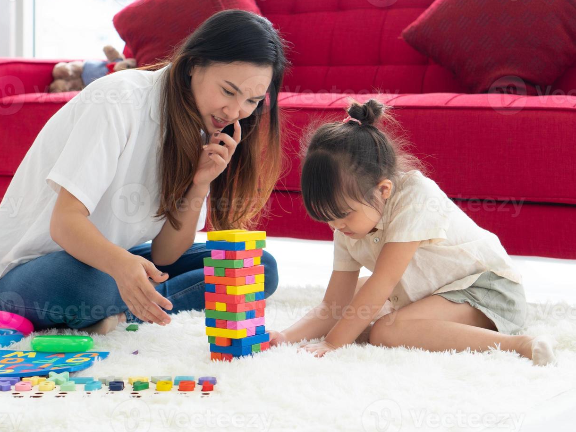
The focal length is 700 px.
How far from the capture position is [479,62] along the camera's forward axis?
2.14 meters

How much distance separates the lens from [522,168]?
5.36 ft

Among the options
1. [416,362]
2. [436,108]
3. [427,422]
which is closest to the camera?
[427,422]

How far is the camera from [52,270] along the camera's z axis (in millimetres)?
1235

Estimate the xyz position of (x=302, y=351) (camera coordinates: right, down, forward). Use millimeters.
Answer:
(23, 216, 1109)

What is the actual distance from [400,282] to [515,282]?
0.69ft

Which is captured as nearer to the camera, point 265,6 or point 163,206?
point 163,206

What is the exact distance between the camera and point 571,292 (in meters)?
1.96

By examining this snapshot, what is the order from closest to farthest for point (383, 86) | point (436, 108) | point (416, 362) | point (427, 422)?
1. point (427, 422)
2. point (416, 362)
3. point (436, 108)
4. point (383, 86)

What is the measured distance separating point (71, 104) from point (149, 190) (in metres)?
0.23

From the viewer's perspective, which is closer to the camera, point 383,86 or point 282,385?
point 282,385

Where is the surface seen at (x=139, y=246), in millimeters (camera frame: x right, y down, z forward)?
(-335, 68, 1569)

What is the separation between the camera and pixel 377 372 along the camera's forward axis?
99 cm

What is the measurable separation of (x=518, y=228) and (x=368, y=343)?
614 mm

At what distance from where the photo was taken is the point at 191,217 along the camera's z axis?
1360mm

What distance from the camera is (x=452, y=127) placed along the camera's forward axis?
1.70 metres

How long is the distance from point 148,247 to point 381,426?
2.99 ft

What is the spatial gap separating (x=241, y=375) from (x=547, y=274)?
1.64 metres

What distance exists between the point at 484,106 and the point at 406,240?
672mm

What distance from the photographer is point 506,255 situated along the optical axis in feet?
4.31

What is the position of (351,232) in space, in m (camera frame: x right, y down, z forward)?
(0.11, 0.03, 1.20)

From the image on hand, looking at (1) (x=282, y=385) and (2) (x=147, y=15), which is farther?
(2) (x=147, y=15)

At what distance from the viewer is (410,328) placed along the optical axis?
1.19 m
